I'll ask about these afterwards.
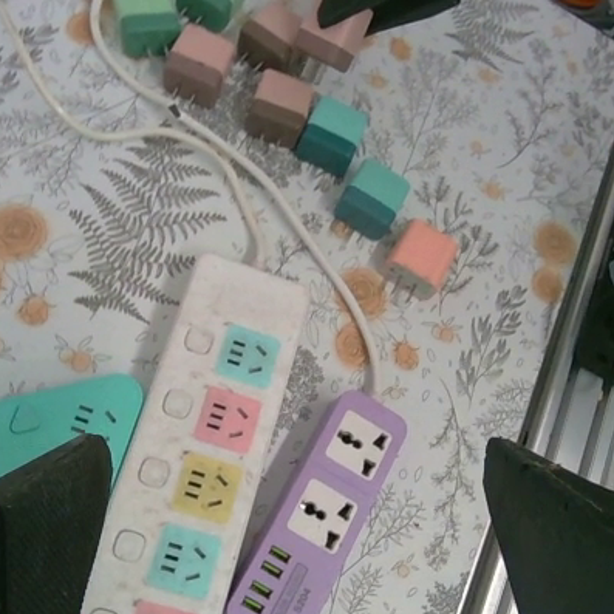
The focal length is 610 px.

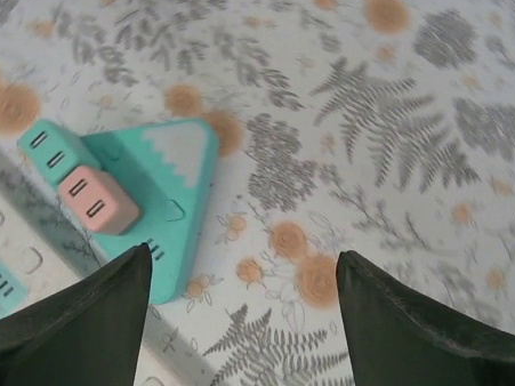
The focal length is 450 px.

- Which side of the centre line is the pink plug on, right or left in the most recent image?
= left
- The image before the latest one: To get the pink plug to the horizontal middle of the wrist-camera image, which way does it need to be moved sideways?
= left
